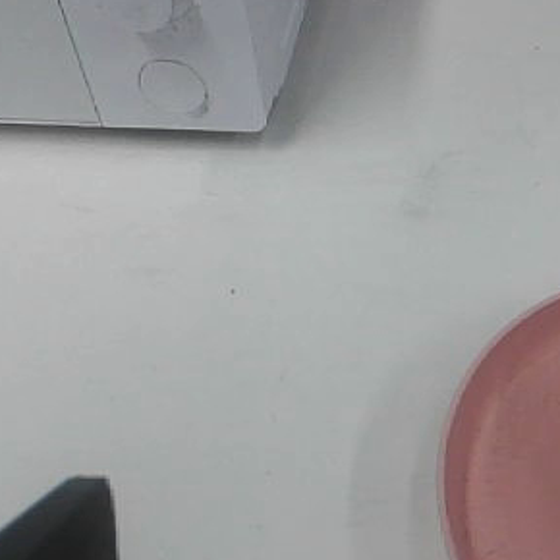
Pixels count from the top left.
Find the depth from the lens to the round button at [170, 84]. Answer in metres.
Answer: 0.507
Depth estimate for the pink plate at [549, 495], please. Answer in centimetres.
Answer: 38.5
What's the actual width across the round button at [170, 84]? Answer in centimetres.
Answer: 3.5
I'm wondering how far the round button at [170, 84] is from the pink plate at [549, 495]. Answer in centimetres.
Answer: 28.8
